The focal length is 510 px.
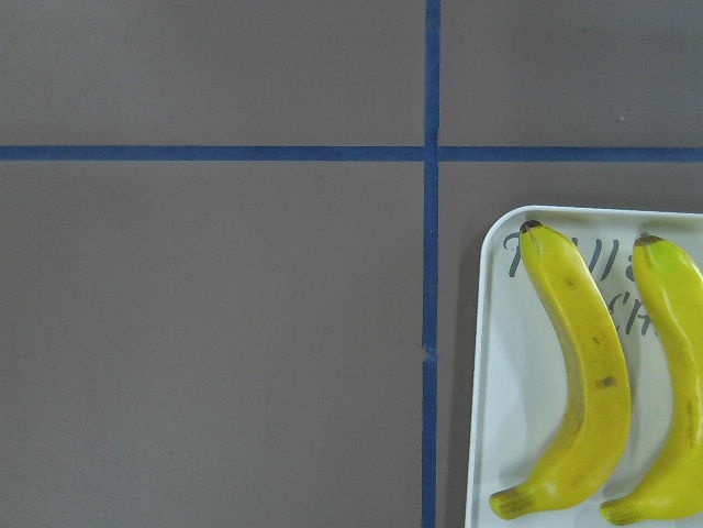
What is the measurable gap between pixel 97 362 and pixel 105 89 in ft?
0.606

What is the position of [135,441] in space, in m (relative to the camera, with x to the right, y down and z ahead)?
(-0.150, 0.121, 0.353)

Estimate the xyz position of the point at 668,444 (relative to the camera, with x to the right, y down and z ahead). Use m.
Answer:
(0.212, 0.120, 0.342)

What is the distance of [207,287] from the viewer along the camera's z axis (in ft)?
1.144

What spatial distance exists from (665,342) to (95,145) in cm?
40.2

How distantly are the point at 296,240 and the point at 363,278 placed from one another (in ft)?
0.172

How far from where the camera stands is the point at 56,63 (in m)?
0.341

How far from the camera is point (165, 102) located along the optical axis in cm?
34.2

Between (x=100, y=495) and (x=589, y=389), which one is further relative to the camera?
(x=100, y=495)

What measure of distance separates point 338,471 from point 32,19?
14.55 inches

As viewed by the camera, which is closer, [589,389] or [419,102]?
[589,389]

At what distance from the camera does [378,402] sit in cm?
35.3

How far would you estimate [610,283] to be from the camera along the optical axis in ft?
1.147

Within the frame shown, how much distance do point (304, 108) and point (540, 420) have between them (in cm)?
26.7

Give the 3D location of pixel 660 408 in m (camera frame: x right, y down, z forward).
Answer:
(0.216, 0.099, 0.356)

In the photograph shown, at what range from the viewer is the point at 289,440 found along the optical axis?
0.353 metres

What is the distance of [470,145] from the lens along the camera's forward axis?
344 millimetres

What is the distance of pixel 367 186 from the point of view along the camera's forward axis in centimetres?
34.5

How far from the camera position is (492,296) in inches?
13.66

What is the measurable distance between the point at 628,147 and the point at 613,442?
19.3cm

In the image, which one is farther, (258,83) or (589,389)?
(258,83)
